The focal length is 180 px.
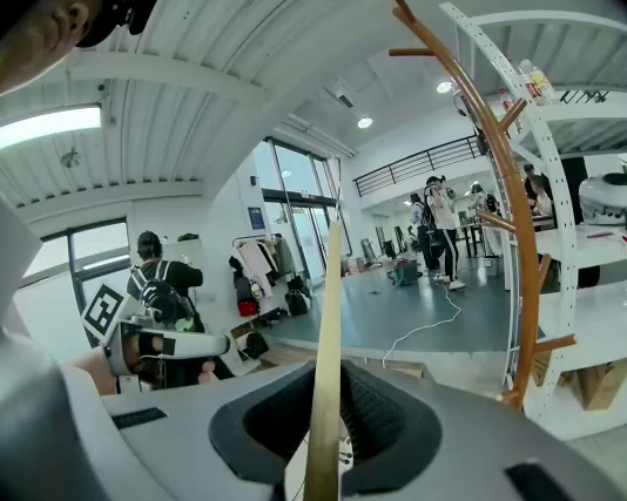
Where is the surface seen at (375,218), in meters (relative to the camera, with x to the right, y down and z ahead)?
(2.348, -1.254, 6.580)

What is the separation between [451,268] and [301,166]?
4.48m

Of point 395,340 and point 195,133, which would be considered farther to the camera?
point 195,133

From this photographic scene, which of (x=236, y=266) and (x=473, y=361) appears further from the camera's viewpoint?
(x=236, y=266)

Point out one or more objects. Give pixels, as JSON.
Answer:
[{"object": "hanger", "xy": [332, 309]}]

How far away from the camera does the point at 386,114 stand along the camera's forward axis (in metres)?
4.28

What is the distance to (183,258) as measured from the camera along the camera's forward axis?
2.02m

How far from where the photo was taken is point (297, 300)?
308.9 centimetres

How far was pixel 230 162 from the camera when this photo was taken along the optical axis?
85.79 inches

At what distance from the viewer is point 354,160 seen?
19.639ft

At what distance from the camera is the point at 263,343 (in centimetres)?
243.9

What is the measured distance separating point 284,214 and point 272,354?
120.79 inches

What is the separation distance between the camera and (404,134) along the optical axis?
4.78 meters

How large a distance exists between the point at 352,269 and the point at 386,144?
13.952 ft

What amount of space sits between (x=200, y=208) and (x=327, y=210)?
3.46 meters

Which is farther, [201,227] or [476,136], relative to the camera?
[476,136]

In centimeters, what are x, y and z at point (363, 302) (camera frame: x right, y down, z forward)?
(77.2, 80.0, 260.7)

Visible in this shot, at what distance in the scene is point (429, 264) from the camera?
3.22m
